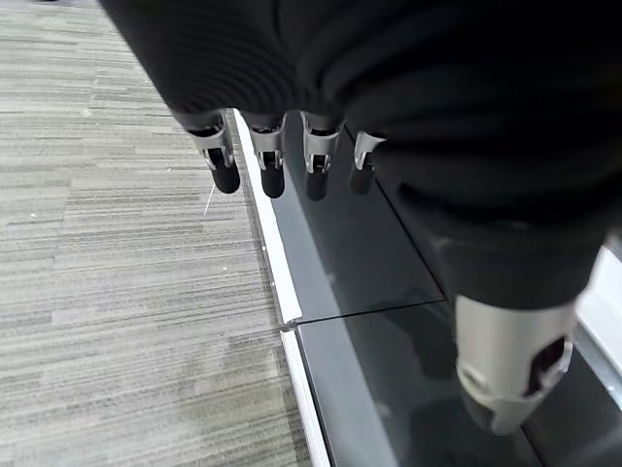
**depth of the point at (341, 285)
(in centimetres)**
56.0 centimetres

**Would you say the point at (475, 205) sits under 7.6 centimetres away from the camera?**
yes

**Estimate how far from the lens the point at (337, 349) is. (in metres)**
0.488 metres

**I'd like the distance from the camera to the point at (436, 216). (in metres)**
0.067 metres

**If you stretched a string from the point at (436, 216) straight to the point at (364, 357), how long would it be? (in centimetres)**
45.7 centimetres

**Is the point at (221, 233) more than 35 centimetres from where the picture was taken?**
yes

